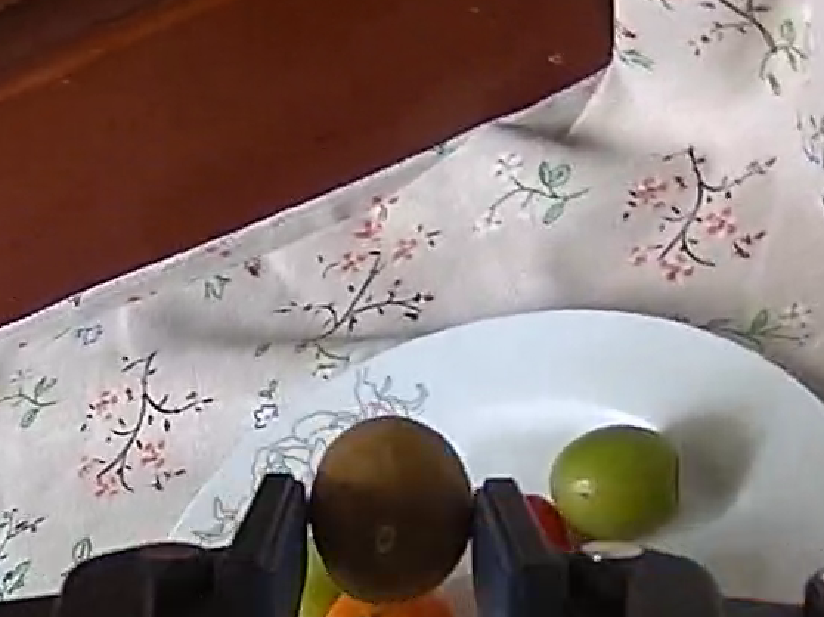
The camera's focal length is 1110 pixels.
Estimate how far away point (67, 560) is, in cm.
34.6
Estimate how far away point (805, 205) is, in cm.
32.8
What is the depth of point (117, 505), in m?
0.36
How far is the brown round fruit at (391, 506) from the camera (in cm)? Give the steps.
Actual span ≈ 2.4 cm
Endpoints: (391, 416), (391, 600)
Span in pixels = 600 - 416 = 184 px
Distance = focal length * actual span / span in pixels = 1110 * 2.4 / 184 = 14.5 cm
